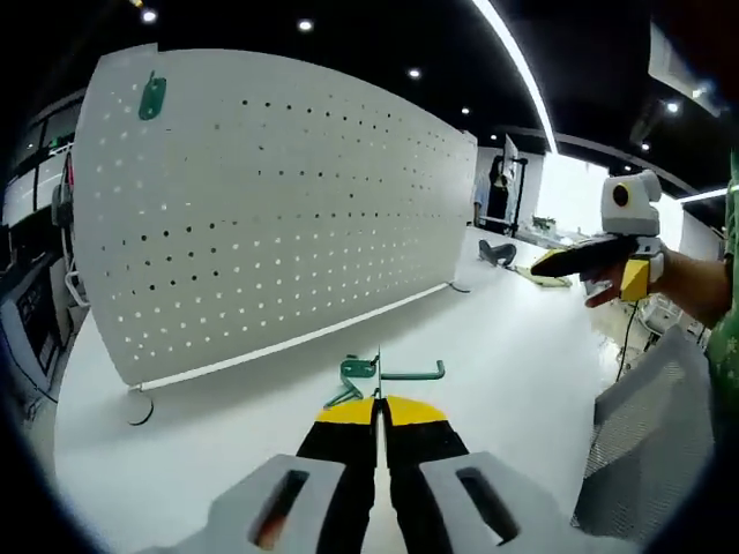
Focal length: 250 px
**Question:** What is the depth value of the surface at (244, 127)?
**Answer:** 182 mm

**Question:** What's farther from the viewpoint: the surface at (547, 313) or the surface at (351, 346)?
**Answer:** the surface at (547, 313)

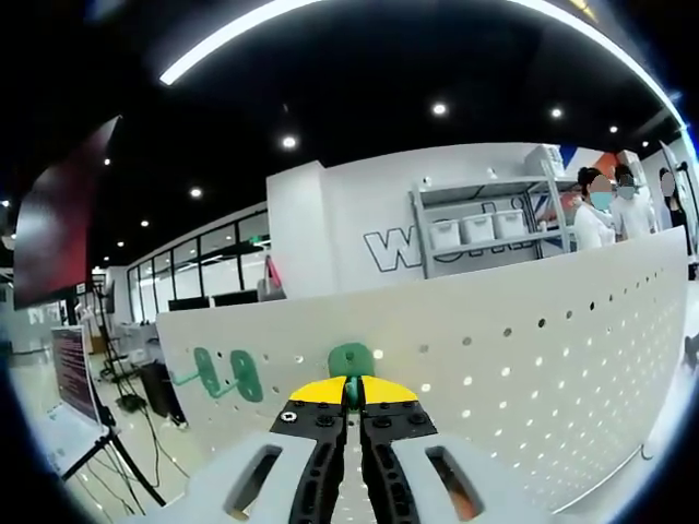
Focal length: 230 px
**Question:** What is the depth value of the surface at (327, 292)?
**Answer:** 2419 mm

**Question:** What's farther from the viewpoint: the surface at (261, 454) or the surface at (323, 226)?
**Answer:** the surface at (323, 226)

